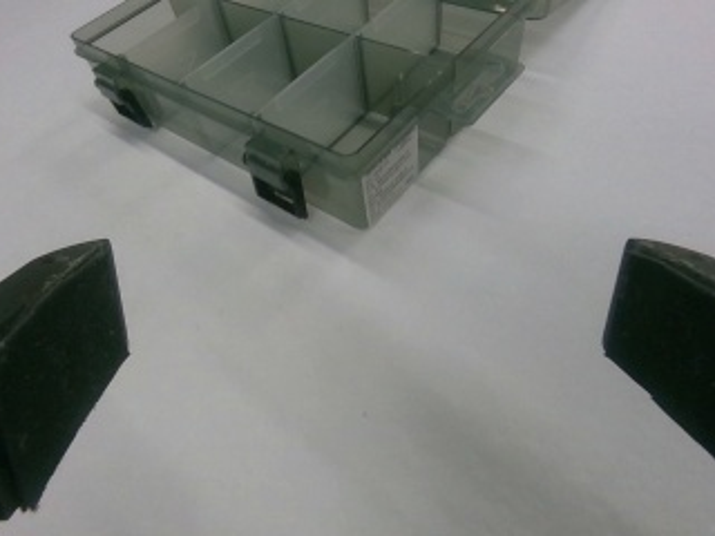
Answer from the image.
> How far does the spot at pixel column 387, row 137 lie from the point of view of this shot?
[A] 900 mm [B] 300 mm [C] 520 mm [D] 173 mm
D
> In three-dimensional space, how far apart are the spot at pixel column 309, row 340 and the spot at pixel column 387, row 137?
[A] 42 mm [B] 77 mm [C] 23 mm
B
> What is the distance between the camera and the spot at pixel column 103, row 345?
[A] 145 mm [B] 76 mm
B
